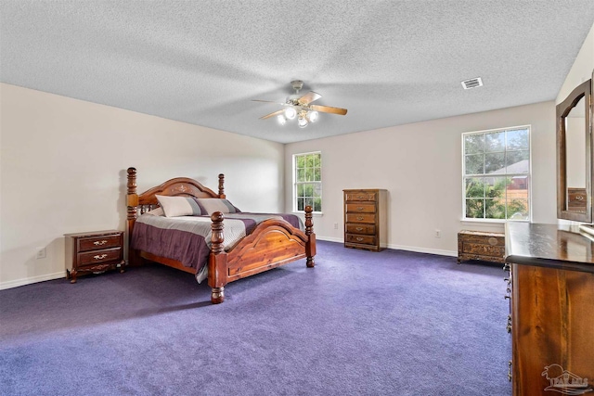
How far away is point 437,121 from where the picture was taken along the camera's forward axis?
4.60m

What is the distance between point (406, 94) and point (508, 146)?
2.00 m

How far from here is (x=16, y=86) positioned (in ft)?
10.5

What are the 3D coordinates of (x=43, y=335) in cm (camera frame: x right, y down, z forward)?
(-195, 106, 205)

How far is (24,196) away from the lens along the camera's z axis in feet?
10.6

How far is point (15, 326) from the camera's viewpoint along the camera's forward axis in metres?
2.17

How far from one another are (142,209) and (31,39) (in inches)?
98.9

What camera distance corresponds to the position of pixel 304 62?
8.41 feet

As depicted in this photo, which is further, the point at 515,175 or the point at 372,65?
the point at 515,175

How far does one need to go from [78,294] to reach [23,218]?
1262mm

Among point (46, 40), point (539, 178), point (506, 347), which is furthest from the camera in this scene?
point (539, 178)

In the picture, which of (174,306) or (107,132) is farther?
(107,132)

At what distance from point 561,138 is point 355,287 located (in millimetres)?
2224

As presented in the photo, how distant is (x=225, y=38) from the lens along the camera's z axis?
86.3 inches

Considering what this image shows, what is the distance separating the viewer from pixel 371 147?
17.7ft

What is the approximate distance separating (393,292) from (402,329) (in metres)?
0.81

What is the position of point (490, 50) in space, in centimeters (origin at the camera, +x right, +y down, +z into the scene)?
(173, -132, 239)

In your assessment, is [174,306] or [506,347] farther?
[174,306]

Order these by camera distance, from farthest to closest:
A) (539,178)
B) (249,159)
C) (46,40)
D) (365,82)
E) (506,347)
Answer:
1. (249,159)
2. (539,178)
3. (365,82)
4. (46,40)
5. (506,347)

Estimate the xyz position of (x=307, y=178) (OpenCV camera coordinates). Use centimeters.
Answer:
(26, -48, 653)

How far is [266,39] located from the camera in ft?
7.20

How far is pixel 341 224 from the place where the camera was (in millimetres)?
5895

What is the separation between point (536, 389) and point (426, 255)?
388cm
